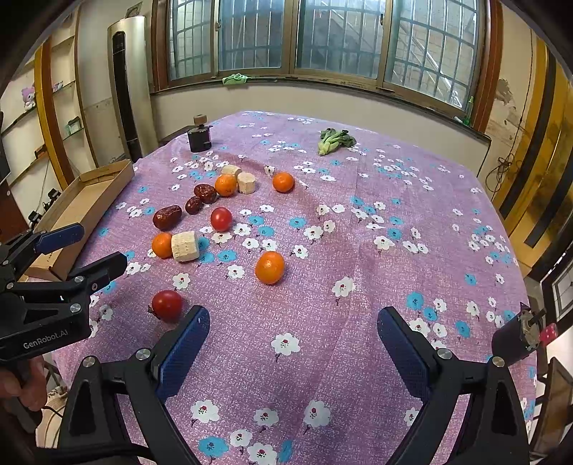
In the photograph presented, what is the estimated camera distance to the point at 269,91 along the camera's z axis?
121.8cm

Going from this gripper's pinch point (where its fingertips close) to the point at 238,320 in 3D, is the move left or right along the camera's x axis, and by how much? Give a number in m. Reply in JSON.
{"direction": "left", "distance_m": 0.054}

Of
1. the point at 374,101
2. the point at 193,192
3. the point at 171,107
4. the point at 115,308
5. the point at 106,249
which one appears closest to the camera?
the point at 115,308

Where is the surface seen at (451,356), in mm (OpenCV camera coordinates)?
(62, 43, 62)

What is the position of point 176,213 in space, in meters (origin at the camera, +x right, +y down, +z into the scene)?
(-0.169, -0.048, 0.288)

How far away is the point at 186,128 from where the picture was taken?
1526mm

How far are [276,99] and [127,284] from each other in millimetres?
1473

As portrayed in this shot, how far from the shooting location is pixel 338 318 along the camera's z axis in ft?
0.659

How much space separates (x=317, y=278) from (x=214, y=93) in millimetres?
1758

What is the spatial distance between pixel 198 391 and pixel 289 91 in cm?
154.1

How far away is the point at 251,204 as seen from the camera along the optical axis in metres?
0.329

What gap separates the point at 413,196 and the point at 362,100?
1.061 metres

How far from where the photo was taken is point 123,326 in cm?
17.6

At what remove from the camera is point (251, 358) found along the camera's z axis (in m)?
0.178

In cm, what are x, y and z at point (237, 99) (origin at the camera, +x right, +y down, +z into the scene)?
(-40.0, -108.0, 132.4)

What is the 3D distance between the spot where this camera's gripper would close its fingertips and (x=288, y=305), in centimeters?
9.2

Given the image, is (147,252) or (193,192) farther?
(193,192)

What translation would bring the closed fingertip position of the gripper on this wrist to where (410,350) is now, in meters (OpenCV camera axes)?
(0.047, 0.006, -0.056)

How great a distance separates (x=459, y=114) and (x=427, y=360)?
5.094 ft

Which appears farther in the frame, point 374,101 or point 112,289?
point 374,101

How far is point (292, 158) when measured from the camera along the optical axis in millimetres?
451

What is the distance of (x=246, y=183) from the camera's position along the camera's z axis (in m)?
0.336

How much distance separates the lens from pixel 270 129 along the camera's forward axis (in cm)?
60.2

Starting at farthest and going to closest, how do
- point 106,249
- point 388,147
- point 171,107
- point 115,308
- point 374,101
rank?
point 171,107 > point 374,101 > point 388,147 > point 106,249 > point 115,308

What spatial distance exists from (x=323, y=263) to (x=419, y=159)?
1.673ft

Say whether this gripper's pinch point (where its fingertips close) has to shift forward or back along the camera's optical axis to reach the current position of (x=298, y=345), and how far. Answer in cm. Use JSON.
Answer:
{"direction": "forward", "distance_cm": 6.0}

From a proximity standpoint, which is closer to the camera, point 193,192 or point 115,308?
point 115,308
